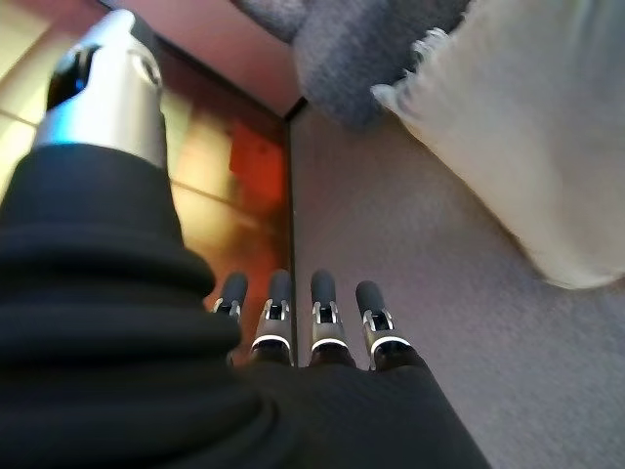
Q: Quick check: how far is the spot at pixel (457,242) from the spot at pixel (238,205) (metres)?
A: Estimated: 0.628 metres.
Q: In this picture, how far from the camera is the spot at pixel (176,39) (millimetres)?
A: Depth: 1188 millimetres.
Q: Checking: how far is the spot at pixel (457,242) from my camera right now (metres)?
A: Approximately 0.611 metres.
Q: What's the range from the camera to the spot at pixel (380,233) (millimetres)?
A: 765 millimetres, roughly.
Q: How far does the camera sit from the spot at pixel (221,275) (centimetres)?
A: It's roughly 83.5 centimetres from the lens.
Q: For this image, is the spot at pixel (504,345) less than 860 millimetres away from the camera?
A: yes
